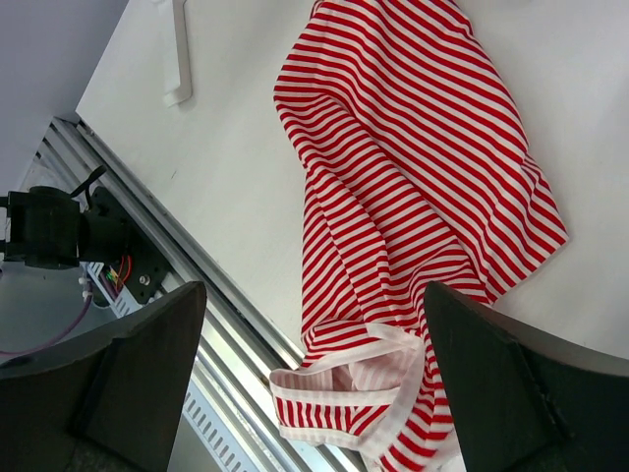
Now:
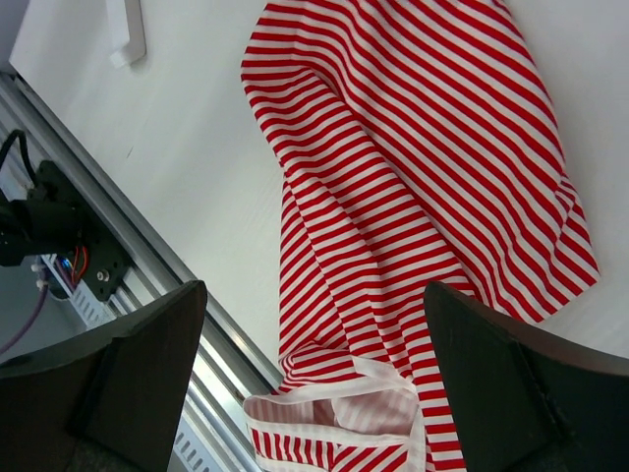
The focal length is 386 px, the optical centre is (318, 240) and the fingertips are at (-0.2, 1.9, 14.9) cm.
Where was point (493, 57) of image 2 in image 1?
[468, 75]
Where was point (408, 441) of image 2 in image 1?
[417, 394]
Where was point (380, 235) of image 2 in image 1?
[388, 219]
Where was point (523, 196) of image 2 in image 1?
[499, 174]
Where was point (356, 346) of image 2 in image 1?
[369, 314]
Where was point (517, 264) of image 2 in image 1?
[498, 225]
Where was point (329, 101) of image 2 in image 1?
[343, 116]
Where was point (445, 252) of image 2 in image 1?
[442, 227]
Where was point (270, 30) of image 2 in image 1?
[297, 64]
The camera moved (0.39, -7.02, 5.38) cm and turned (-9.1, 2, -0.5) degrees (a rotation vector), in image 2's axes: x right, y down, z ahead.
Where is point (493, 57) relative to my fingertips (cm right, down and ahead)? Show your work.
In image 1: (468, 75)
Lens distortion: small
With the camera's turn undone = (468, 75) rotated by (9.1, -2, 0.5) degrees = (467, 1)
Disparity in y = 1 - 57 = -56 px
Pixels from centre = 1 - 240 = -239 px
Depth = (focal length * move down - pixels from centre * move ahead) / disparity = (386 * (-7.02) - (-239) * 5.38) / (-56) = (-2709.72 - (-1285.82)) / (-56) = -1423.9 / (-56) = 25.4 cm
Right of the camera: about 11.7 cm
Down from the camera: about -12.2 cm
Offset = (right, down, depth) - fingertips = (11.7, -12.2, 25.4) - (-0.2, 1.9, 14.9) = (11.9, -14.1, 10.5) cm
Between the fingers? no
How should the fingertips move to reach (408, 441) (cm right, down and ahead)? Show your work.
In image 1: (417, 394)
Lens distortion: small
With the camera's turn undone = (417, 394) rotated by (9.1, -2, 0.5) degrees = (397, 326)
Disparity in y = 326 - 441 = -115 px
Pixels from centre = 326 - 240 = 86 px
Depth = (focal length * move down - pixels from centre * move ahead) / disparity = (386 * (-7.02) - 86 * 5.38) / (-115) = (-2709.72 - 462.68) / (-115) = -3172.4 / (-115) = 27.6 cm
Right of the camera = (x - centre x) * depth / focal length = (408 - 318) * 27.6 / 386 = 6.4 cm
Down from the camera = (y - centre y) * depth / focal length = (441 - 240) * 27.6 / 386 = 14.4 cm
Offset = (right, down, depth) - fingertips = (6.4, 14.4, 27.6) - (-0.2, 1.9, 14.9) = (6.6, 12.5, 12.7) cm
Between the fingers? no
